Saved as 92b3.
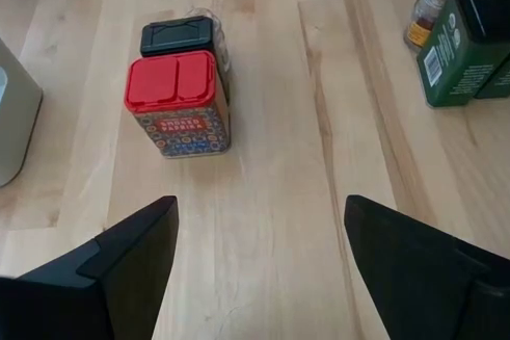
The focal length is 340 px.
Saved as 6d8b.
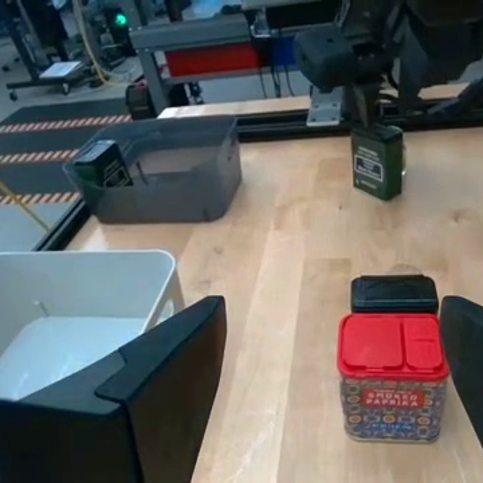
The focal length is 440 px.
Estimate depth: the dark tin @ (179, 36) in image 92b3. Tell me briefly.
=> The estimated depth of the dark tin @ (179, 36) in image 92b3 from the camera is 25.4 centimeters.
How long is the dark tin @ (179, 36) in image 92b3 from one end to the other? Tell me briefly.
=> In real life, the dark tin @ (179, 36) in image 92b3 is about 5.7 centimeters long.
